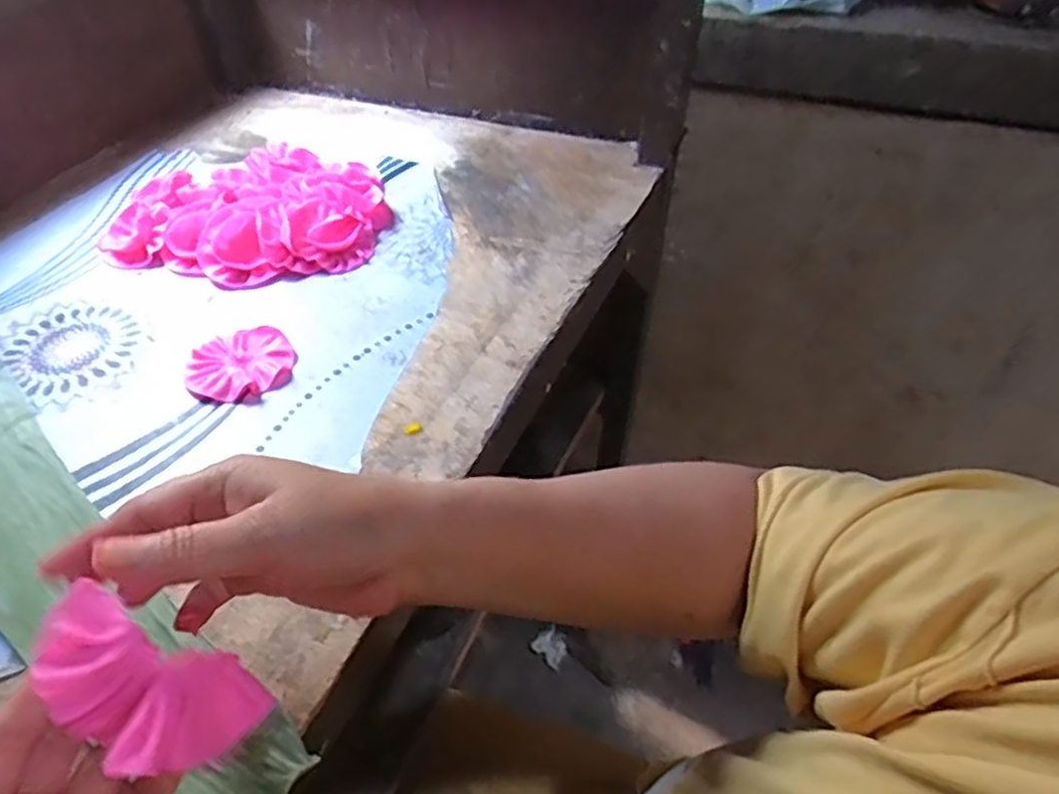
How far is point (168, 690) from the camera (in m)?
0.230
